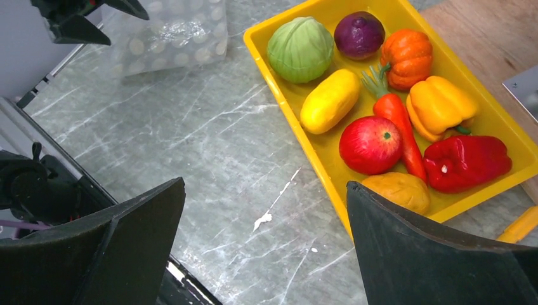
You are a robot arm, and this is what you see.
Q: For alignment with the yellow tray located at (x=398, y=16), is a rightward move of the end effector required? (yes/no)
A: yes
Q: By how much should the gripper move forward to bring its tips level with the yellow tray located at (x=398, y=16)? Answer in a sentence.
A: Along the gripper's pointing direction, the yellow tray located at (x=398, y=16) lies ahead of the fingertips by 35.5 cm.
